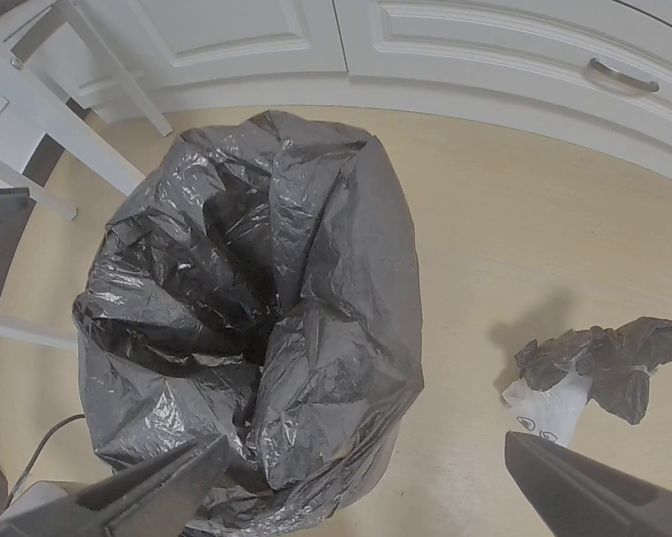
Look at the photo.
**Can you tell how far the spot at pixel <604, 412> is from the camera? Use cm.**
26.6 cm.

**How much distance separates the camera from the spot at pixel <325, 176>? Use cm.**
17.2 cm.

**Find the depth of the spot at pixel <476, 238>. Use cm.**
38.7 cm.

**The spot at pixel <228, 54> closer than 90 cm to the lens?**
Yes.

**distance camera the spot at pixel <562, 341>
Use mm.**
238 mm.

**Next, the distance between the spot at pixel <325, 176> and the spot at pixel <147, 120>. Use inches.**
30.7 in.

